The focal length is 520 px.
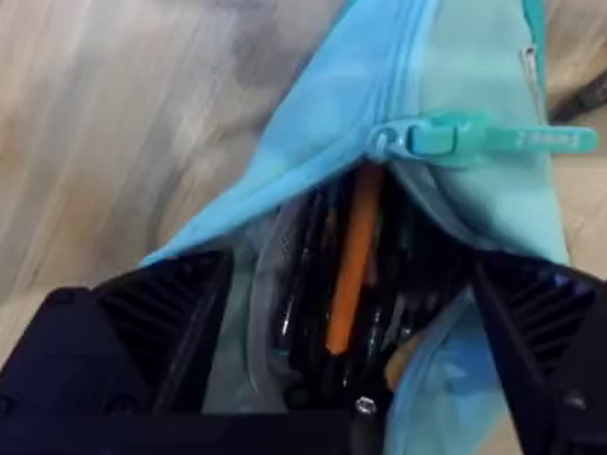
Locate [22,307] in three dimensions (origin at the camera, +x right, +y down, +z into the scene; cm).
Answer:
(-15.5, 4.4, 30.1)

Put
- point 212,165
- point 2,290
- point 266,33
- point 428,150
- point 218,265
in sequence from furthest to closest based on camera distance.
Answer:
1. point 2,290
2. point 212,165
3. point 266,33
4. point 218,265
5. point 428,150

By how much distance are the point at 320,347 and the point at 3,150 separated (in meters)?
0.194

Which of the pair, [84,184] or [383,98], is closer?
[383,98]

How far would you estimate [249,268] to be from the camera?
21.0cm

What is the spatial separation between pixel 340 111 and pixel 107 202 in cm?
15.4

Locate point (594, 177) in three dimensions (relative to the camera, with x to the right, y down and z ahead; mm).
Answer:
(131, -23, 224)

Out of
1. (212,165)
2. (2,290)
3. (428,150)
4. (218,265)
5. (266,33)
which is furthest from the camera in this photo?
(2,290)

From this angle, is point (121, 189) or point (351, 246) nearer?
point (351, 246)

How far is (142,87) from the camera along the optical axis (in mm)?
255

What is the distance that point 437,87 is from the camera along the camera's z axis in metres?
0.163

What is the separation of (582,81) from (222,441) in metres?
0.204

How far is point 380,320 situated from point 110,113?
164 millimetres

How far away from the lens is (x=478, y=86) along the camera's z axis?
16.8 centimetres

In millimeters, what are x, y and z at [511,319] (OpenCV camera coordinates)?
(63, 28, 155)

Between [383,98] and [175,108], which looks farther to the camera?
[175,108]

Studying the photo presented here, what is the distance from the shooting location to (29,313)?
0.301m

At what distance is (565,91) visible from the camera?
0.712 feet

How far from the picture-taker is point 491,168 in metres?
0.163

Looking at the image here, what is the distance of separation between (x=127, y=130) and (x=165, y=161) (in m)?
0.024

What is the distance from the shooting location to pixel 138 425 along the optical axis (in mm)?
115

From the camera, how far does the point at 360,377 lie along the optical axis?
216 mm

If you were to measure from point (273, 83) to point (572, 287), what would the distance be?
15.5 centimetres
